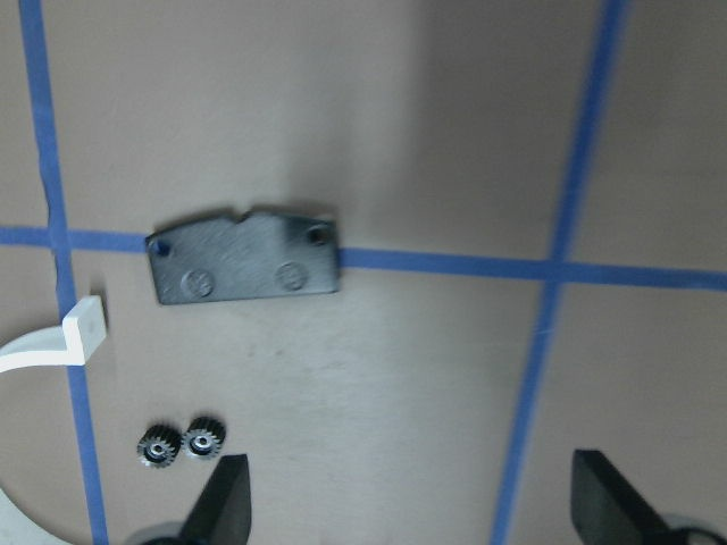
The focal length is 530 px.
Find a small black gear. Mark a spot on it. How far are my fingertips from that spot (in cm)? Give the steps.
Where the fingertips would meet: at (407, 463), depth ≈ 16.0 cm
Small black gear: at (202, 439), depth ≈ 29.3 cm
Ahead = object depth - fingertip depth = 29.3 - 16.0 = 13.3 cm
Right of the fingertips ≈ -10.3 cm
Down from the fingertips ≈ 3.5 cm
Total distance = √(ahead² + right² + down²) = √(13.3² + (-10.3)² + 3.5²) = 17.2 cm
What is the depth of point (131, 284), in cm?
26.6
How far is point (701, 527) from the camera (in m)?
0.307
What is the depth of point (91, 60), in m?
0.231
